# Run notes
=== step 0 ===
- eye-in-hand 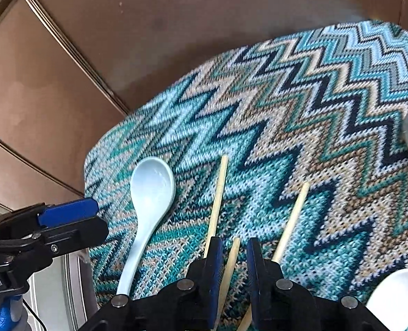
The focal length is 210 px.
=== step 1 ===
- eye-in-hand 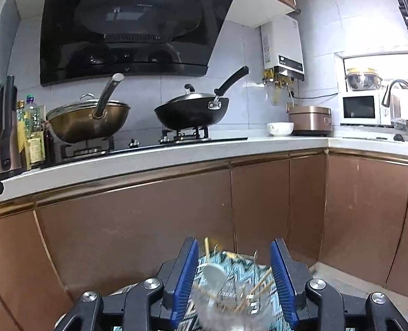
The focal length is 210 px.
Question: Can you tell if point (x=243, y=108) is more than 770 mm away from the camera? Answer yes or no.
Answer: yes

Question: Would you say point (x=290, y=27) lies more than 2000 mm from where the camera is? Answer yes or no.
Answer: no

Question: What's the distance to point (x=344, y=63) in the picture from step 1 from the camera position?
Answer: About 1271 mm from the camera.

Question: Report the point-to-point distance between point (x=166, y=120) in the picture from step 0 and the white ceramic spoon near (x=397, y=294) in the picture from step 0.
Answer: Around 260 mm.

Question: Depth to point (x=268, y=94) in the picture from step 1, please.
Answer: Depth: 1451 mm.

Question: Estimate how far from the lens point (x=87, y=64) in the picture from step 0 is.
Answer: It's 234 mm away.

